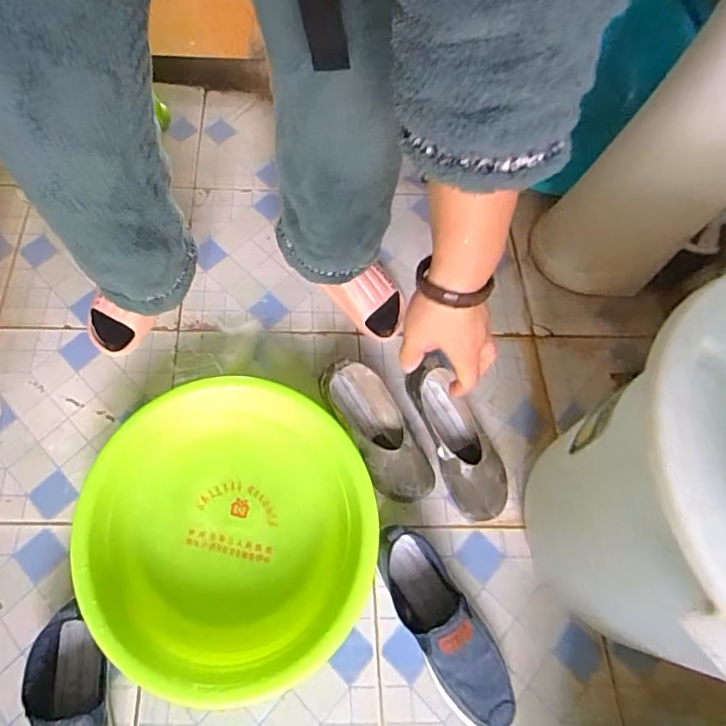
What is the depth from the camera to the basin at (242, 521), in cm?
68.3
